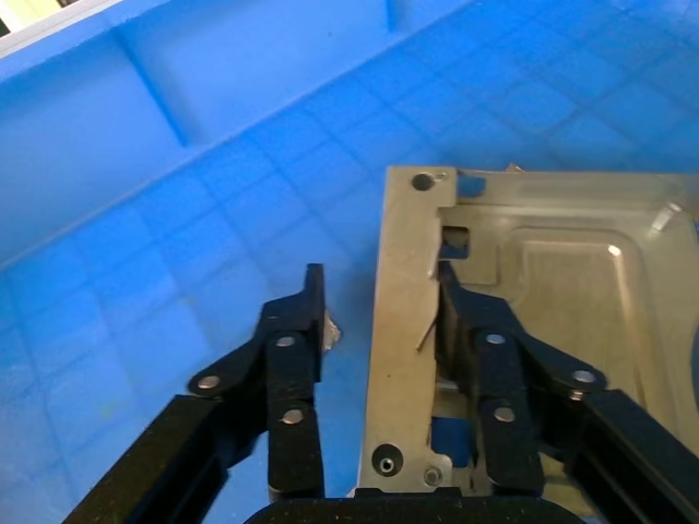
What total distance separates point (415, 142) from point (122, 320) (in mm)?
171

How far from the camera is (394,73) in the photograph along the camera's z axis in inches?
11.17

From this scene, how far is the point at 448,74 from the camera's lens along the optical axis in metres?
0.278

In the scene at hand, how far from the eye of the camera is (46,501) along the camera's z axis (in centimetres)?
18.3

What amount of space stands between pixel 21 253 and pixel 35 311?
39mm

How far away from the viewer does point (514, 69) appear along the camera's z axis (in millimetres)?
273

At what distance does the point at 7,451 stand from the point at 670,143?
33.5 centimetres

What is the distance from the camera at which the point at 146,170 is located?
257mm

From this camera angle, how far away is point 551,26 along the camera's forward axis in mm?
288

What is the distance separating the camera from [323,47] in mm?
268

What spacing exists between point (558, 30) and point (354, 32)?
123mm

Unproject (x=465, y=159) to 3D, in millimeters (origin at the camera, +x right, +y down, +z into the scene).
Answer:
(59, -52, 244)

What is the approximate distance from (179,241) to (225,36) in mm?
103

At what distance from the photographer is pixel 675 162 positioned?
22.9cm

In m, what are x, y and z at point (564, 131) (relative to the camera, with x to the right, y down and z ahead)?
(0.111, -0.067, 0.246)

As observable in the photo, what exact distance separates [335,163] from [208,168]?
72mm

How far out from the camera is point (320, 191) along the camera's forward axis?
0.246 m

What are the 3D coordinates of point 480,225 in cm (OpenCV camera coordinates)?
(5.4, -1.5, 19.9)
